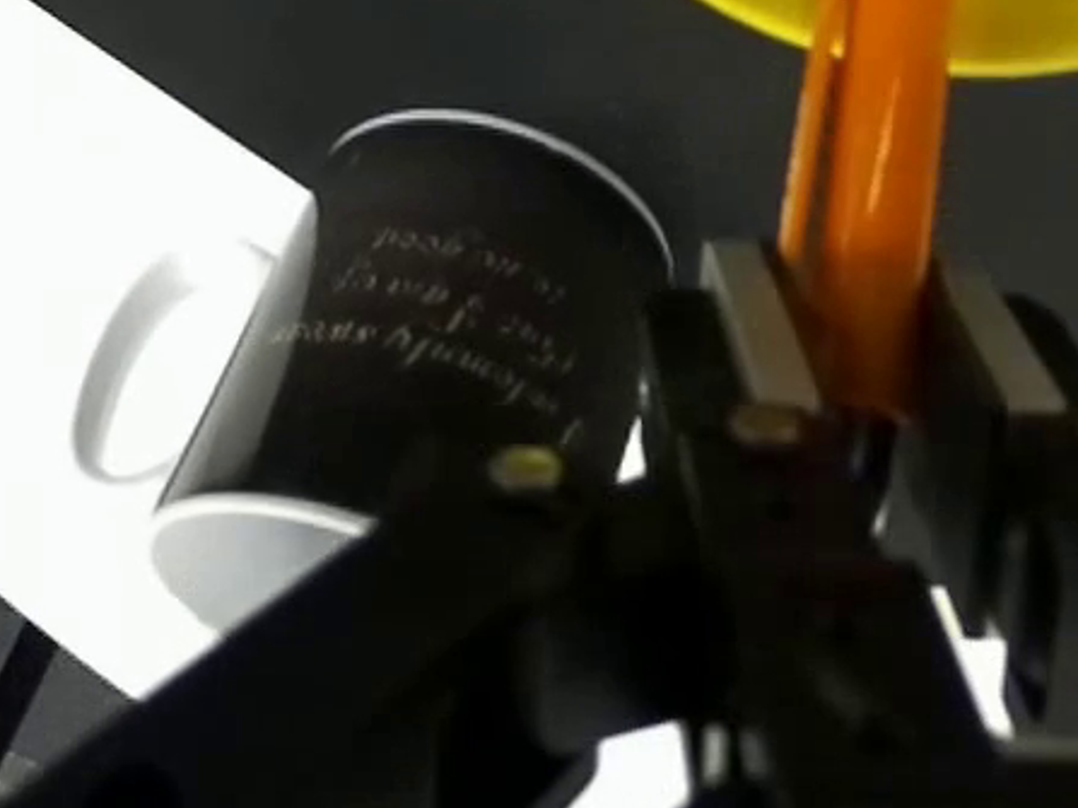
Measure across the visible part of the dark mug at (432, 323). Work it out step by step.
True size ≈ 13.7 cm
Edge pixels: (77, 460), (663, 235)
Size in pixels = sqrt((663 - 77)^2 + (460 - 235)^2) = 628 px
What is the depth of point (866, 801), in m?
0.084
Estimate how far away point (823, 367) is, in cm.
15.3
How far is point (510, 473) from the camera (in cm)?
11.9
